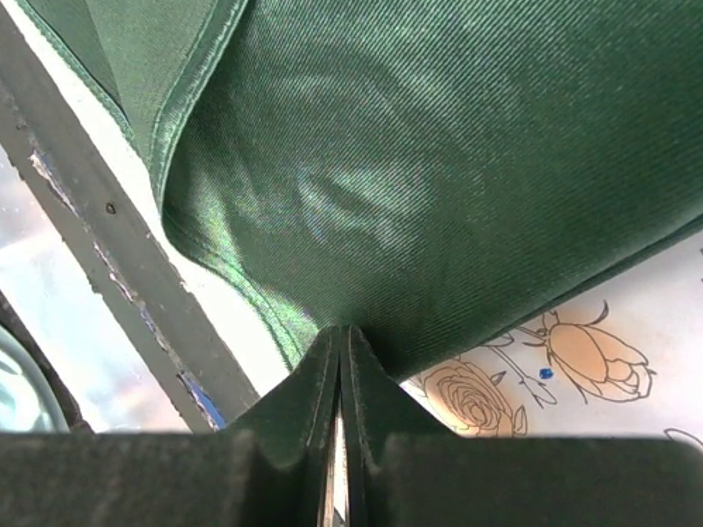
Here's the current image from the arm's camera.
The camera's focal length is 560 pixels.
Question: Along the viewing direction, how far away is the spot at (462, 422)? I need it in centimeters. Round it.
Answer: The camera is 14 cm from the spot at (462, 422).

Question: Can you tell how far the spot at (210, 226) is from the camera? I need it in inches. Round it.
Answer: I'd say 7 in.

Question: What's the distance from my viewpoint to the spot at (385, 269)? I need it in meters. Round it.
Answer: 0.12 m or so.

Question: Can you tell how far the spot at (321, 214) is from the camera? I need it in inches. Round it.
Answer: Close to 5 in.

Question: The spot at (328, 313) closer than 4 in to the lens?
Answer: No.

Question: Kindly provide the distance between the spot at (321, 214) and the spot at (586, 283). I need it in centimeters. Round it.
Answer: approx 6 cm

